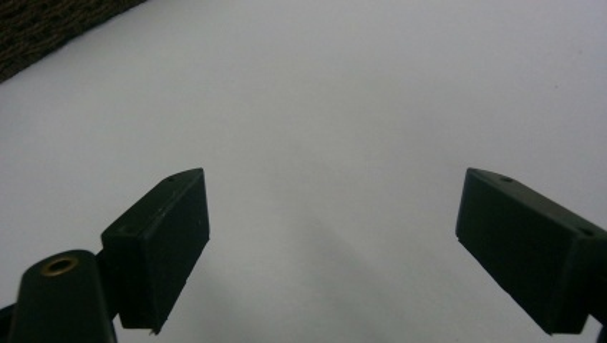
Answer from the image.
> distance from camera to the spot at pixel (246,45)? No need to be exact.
10 inches
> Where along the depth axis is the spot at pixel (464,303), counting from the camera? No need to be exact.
6 inches
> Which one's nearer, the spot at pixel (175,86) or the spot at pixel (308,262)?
the spot at pixel (308,262)
